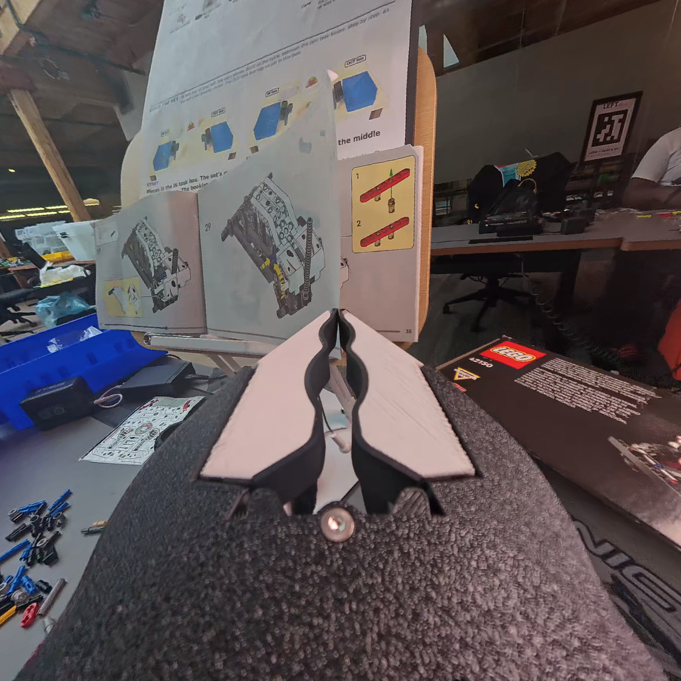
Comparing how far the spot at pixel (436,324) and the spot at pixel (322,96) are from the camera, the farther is the spot at pixel (436,324).
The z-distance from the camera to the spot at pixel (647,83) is 2.2 m.
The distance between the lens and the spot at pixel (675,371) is 1.2 m.
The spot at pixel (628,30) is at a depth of 2.2 m.
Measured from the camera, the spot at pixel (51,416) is 0.5 m away.
